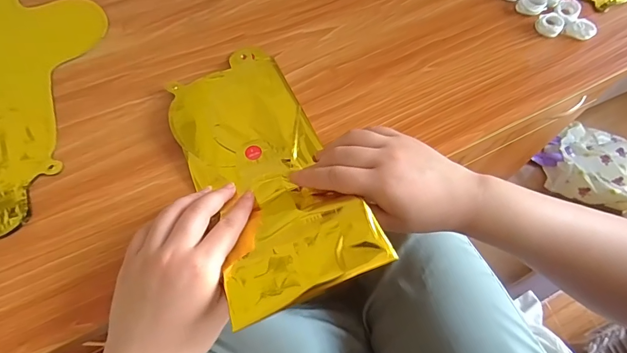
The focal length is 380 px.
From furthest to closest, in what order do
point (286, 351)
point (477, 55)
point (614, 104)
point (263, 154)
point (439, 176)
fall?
point (614, 104) > point (286, 351) > point (477, 55) > point (263, 154) > point (439, 176)

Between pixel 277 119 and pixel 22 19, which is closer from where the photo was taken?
pixel 277 119

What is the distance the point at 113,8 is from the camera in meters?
0.442

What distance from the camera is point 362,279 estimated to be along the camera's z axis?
0.580 meters

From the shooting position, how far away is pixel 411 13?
0.440 meters

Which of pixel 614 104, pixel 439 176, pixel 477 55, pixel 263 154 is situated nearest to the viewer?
pixel 439 176

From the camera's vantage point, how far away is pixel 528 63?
416 millimetres

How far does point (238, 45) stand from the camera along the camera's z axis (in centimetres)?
42.4

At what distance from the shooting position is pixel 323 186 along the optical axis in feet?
1.027

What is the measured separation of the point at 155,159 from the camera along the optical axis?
1.208 feet

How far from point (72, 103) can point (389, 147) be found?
1.048 feet

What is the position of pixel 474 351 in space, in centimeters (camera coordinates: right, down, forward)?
(19.0, 20.6, 44.7)

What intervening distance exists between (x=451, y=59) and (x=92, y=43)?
0.396 meters

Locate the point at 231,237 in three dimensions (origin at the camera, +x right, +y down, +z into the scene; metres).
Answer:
(-0.065, 0.049, 0.310)

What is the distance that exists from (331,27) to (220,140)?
0.186 m

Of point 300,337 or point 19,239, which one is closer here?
point 19,239

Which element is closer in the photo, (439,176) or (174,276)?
(174,276)

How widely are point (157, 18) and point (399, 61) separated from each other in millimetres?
281

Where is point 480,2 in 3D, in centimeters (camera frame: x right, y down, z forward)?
(20.4, -21.3, 44.8)

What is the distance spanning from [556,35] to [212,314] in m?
0.465

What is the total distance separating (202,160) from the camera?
35.7 cm

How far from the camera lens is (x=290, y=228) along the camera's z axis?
0.302 m

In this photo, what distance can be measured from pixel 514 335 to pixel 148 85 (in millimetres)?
507
